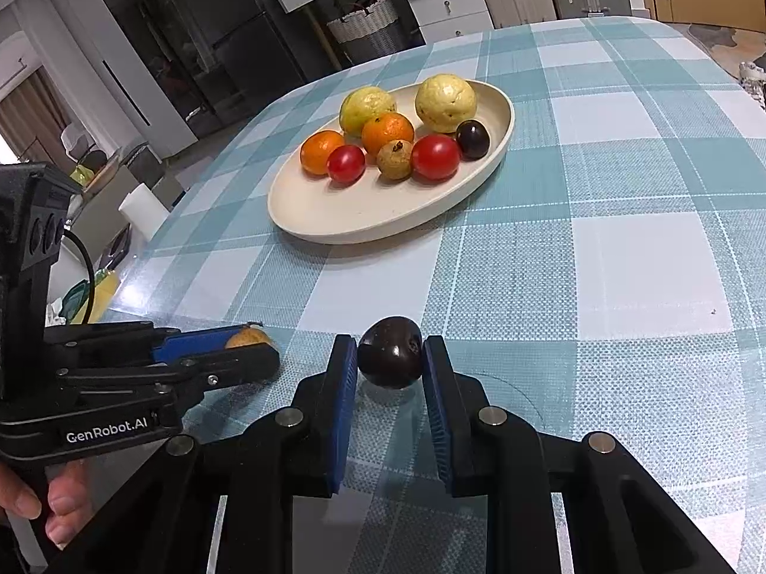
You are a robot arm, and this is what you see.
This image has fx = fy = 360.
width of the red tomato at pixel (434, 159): 3.2 cm
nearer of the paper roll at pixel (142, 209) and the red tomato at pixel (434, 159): the red tomato
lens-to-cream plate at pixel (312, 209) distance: 28.0 cm
